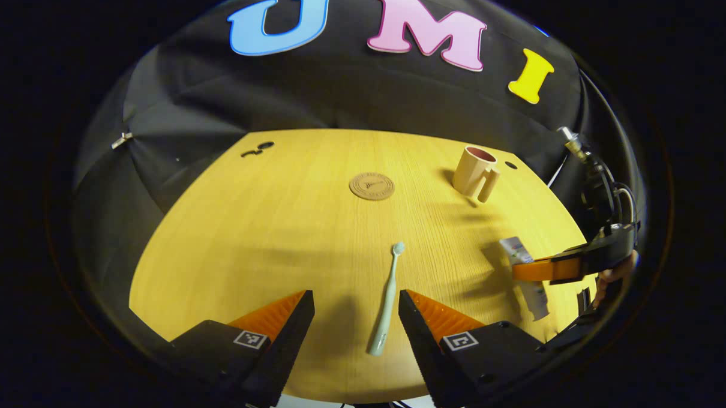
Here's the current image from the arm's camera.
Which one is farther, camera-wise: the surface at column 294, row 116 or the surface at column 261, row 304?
The surface at column 294, row 116 is the farther one.
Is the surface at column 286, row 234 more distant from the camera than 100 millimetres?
Yes.
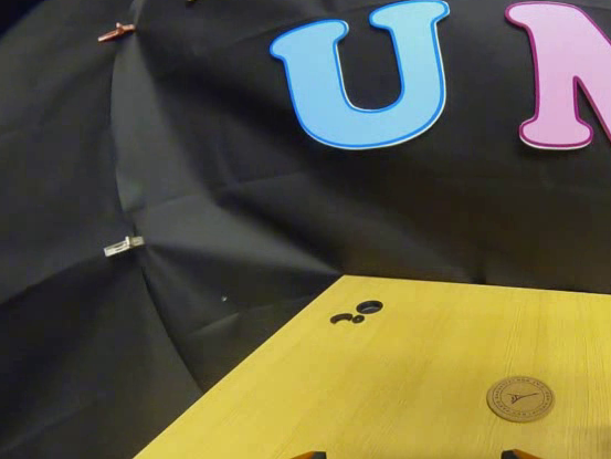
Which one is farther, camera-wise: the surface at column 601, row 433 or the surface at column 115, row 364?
The surface at column 115, row 364 is the farther one.
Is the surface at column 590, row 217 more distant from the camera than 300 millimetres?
Yes.
